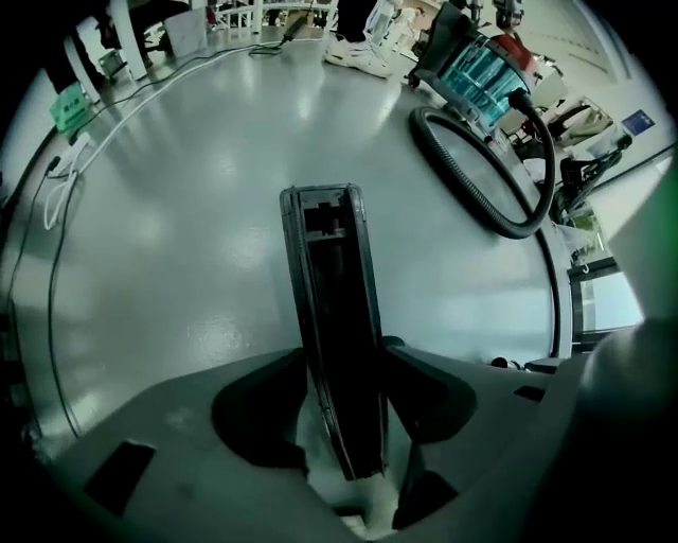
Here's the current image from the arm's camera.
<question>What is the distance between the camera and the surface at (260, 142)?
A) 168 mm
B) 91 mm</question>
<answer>A) 168 mm</answer>
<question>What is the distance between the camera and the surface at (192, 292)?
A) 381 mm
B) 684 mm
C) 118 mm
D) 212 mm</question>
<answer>C) 118 mm</answer>
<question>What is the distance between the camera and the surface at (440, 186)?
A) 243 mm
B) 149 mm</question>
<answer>A) 243 mm</answer>
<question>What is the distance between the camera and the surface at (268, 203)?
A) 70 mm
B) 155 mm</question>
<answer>B) 155 mm</answer>
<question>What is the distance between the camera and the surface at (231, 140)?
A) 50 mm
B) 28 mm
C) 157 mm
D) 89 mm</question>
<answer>C) 157 mm</answer>
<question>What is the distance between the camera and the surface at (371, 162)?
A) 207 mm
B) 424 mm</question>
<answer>A) 207 mm</answer>
